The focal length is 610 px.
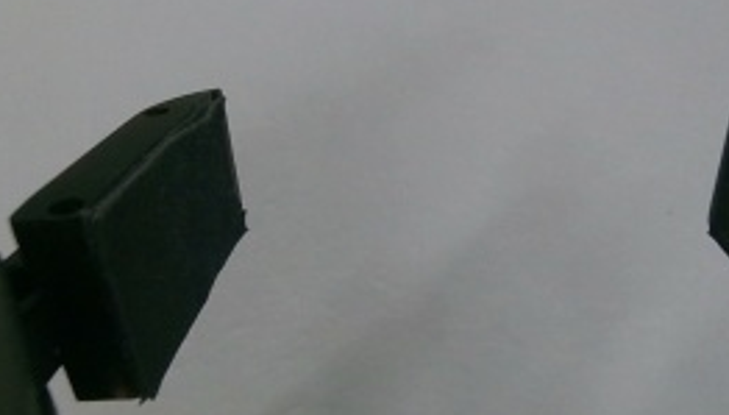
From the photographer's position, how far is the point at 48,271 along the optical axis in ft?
0.24

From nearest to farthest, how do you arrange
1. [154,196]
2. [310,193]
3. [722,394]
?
[154,196], [722,394], [310,193]

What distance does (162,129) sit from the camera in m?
0.09

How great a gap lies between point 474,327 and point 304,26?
0.11 m

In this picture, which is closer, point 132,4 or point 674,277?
point 674,277

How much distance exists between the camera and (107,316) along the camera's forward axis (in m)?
0.08

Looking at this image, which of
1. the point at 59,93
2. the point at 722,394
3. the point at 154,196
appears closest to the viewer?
the point at 154,196

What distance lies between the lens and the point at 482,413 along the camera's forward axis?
0.467 ft

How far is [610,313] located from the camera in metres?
0.15

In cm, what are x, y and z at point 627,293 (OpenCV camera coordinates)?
(6.9, 2.3, 15.2)

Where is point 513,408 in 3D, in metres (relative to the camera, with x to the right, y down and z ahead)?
(0.036, 0.048, 0.142)

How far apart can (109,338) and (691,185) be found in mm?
153

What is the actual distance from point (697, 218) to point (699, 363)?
4.1cm

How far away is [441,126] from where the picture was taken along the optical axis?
18.0cm

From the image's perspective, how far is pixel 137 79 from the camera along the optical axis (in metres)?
0.20

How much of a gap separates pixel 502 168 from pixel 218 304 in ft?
0.28

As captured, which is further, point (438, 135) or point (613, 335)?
point (438, 135)

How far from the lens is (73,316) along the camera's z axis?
76mm

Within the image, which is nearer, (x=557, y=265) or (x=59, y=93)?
(x=557, y=265)

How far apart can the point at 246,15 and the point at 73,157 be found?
0.230ft

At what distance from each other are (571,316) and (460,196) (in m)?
0.04

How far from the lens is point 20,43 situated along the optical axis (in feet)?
0.69

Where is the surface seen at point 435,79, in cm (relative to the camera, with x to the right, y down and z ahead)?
(2.3, -4.0, 18.8)
